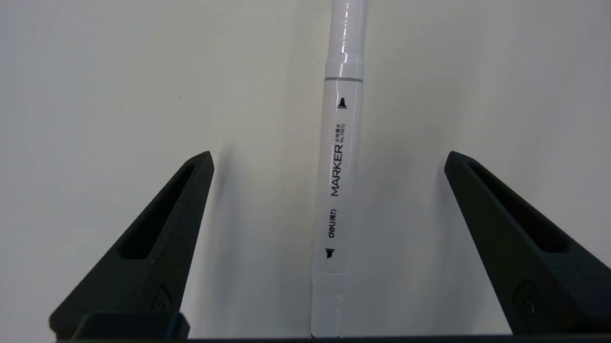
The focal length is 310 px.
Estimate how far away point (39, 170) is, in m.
0.15
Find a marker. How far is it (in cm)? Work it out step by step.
Pixel: (342, 98)
Endpoints: (319, 167), (355, 169)
Span in the image = sqrt((355 - 319)**2 + (169 - 167)**2) = 36 px
Real span ~ 1.5 cm
Distance from the camera = focal length * real span / span in the image = 310 * 1.5 / 36 = 12.9 cm
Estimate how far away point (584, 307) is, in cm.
6.1
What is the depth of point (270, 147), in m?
0.14
